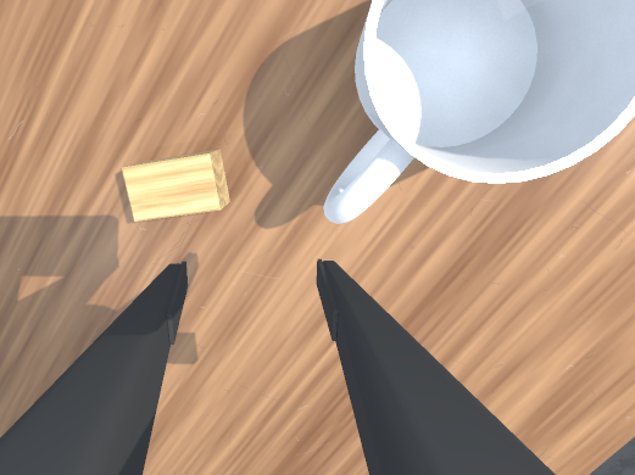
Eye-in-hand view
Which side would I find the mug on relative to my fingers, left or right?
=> Right for the mug.
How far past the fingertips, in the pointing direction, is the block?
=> About 9.6 cm along the axis.
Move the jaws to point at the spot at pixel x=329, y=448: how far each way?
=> Roughly 4.2 cm to the right and 15.5 cm down.
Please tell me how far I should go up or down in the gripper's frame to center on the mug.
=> It's 4.9 cm up.
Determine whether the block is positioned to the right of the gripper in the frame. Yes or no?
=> no
